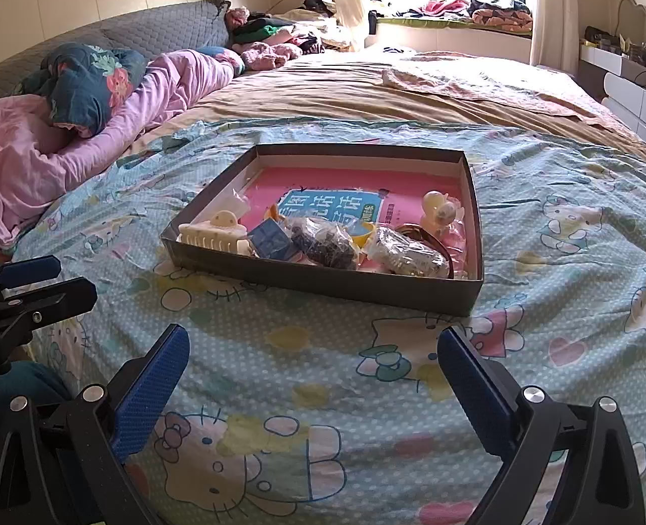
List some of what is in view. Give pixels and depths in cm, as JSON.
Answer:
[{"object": "pale clip", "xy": [439, 212], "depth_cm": 26.3}, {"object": "shallow dark cardboard box", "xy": [316, 282], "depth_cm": 24.6}, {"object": "small blue box", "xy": [270, 237], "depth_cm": 26.7}]

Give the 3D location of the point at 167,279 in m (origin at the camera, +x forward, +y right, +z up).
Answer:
(0.291, -0.160, -0.019)

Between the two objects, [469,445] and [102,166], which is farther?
[102,166]

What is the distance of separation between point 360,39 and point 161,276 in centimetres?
263.0

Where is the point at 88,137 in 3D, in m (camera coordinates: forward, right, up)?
(0.559, -0.589, 0.305)

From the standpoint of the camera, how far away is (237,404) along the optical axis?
191 millimetres

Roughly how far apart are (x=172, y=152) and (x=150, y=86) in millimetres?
401

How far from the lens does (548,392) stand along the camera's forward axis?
0.512 ft

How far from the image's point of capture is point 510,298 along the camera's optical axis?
228 millimetres

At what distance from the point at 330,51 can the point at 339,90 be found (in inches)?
61.73

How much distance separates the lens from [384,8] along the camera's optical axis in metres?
2.118

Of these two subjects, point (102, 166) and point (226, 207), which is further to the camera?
point (102, 166)

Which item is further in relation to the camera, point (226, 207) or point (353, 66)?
point (353, 66)

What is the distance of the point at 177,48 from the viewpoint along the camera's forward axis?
1391mm

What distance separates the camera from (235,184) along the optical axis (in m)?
0.405

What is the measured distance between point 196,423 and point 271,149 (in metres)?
0.379

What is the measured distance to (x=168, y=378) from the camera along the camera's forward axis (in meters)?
0.093

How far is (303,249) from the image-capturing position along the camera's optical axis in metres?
0.260
